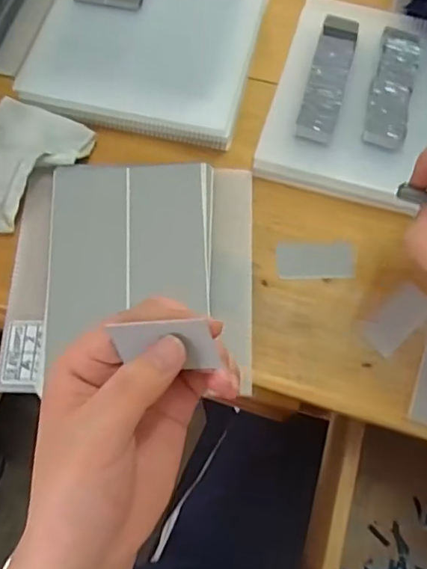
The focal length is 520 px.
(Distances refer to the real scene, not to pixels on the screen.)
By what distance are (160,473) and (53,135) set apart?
253 millimetres

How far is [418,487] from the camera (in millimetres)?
459

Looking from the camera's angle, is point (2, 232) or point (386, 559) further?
point (386, 559)

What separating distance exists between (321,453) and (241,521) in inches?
3.78

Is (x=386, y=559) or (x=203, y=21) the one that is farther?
(x=386, y=559)

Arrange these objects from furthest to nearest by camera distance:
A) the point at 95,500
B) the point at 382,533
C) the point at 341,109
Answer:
1. the point at 382,533
2. the point at 341,109
3. the point at 95,500

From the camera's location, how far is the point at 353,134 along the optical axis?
35.5cm

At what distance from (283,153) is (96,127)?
139 mm

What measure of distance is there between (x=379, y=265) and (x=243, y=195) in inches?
4.10

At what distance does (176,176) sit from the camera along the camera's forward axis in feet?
1.18

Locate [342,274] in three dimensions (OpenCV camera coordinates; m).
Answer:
(0.086, -0.007, 0.344)

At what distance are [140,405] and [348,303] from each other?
18.4 cm

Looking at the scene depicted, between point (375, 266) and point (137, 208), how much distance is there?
0.17m

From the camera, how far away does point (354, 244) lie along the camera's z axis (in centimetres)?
34.9

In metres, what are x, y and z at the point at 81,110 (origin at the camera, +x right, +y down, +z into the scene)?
(-0.097, -0.128, 0.376)

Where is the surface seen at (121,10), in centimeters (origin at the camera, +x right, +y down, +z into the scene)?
(-7.1, -21.1, 39.0)

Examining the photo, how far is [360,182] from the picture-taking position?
1.159 ft

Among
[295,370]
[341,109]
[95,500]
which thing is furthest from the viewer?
[341,109]

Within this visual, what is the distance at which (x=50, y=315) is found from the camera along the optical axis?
1.078 feet

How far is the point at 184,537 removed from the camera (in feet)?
1.60

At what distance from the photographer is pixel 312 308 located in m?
0.34

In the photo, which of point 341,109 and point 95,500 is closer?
point 95,500

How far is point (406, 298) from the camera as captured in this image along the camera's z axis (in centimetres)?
33.6
